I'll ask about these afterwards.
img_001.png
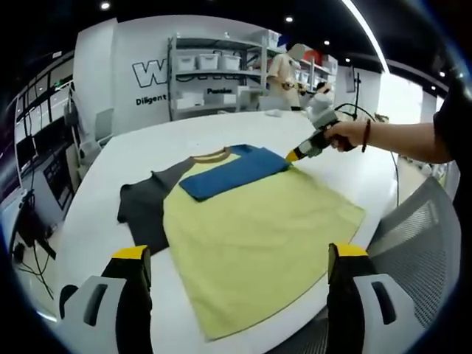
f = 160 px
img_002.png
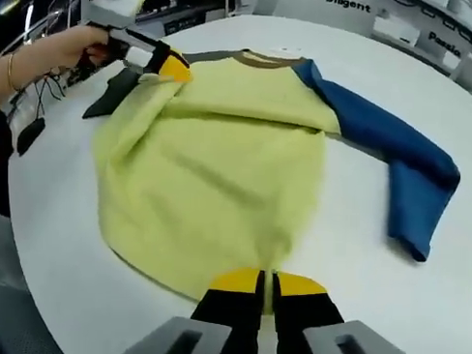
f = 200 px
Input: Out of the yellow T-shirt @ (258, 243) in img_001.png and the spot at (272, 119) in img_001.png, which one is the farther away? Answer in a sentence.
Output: It would be the spot at (272, 119) in img_001.png.
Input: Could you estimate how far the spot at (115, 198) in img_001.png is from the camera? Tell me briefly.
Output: Maybe 28.9 centimeters.
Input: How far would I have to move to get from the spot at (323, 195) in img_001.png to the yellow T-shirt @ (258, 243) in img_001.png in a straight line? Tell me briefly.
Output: Just about 19.7 centimeters.
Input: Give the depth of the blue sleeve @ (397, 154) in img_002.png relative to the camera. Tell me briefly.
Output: About 16.4 centimeters.
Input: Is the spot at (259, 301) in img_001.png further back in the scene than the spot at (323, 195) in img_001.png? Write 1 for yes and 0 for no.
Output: 0
